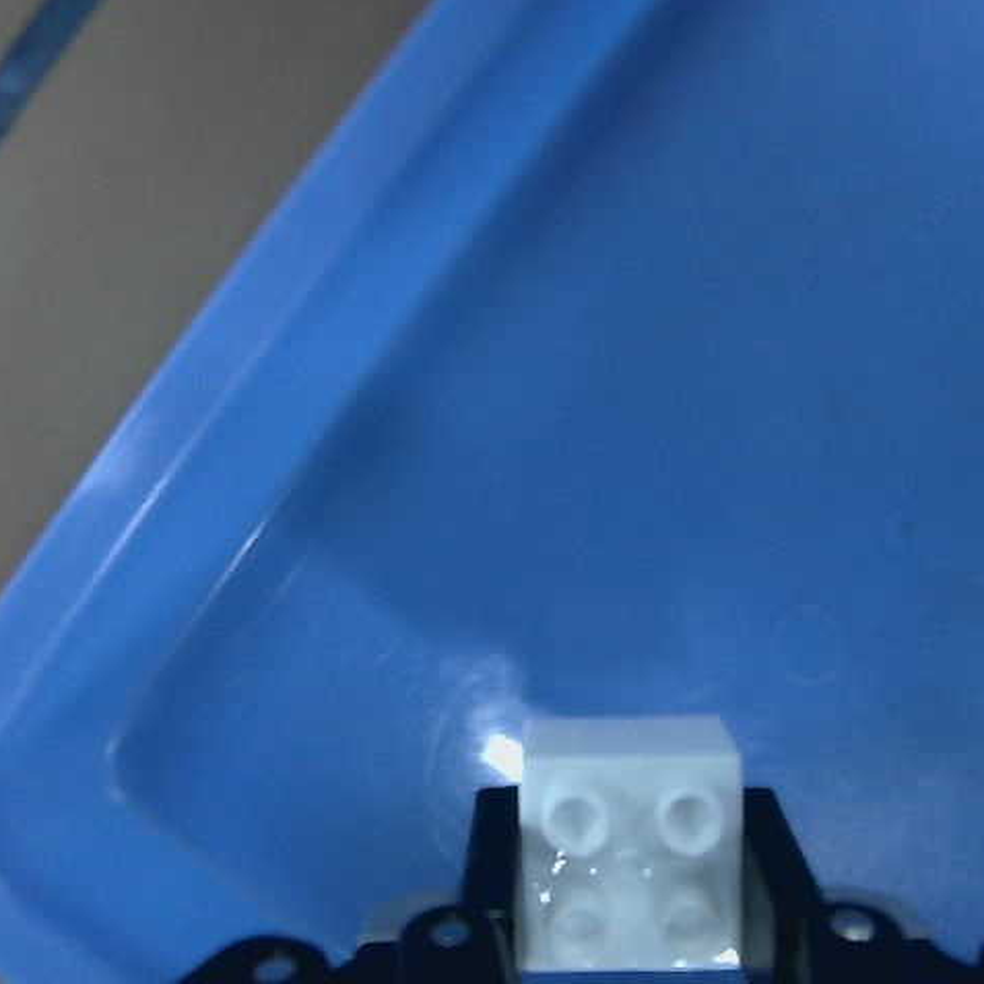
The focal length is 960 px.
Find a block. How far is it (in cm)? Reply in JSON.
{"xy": [632, 869], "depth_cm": 12.9}
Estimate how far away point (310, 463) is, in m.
0.20
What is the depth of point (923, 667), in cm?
19.9
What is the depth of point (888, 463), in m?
0.20
